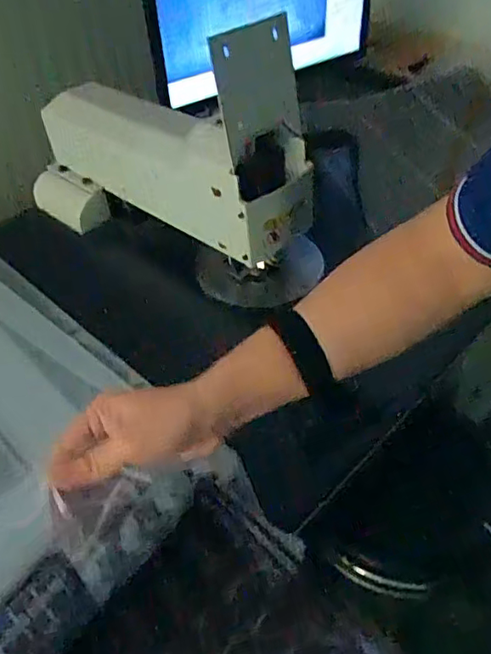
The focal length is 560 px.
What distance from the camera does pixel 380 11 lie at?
1122mm

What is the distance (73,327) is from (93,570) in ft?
1.289

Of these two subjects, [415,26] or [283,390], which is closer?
[283,390]

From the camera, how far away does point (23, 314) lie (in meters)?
0.726

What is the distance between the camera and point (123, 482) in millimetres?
377

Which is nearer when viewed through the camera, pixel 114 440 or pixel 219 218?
pixel 114 440

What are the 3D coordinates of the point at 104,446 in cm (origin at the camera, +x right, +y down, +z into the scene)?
(-9.3, 7.8, 36.9)

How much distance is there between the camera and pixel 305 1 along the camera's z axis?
0.993 meters

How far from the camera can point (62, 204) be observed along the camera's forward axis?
0.924 meters

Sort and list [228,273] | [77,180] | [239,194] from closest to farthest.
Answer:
[239,194], [228,273], [77,180]

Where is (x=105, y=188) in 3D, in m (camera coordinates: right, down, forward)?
(-0.225, -0.224, 0.893)

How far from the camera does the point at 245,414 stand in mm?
392

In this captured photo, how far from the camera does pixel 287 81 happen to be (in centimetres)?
64.5

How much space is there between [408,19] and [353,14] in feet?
0.527

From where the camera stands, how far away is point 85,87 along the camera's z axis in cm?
86.9

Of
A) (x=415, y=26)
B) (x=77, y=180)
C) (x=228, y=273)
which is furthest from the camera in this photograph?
(x=415, y=26)

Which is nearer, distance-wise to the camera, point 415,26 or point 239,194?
point 239,194

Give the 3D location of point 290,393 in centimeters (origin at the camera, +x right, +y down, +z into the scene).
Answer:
(3.1, 4.7, 39.4)

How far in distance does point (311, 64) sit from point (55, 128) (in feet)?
1.719

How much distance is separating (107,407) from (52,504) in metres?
0.069

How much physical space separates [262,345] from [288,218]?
354mm

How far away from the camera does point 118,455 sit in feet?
1.207

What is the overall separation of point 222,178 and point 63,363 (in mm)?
293
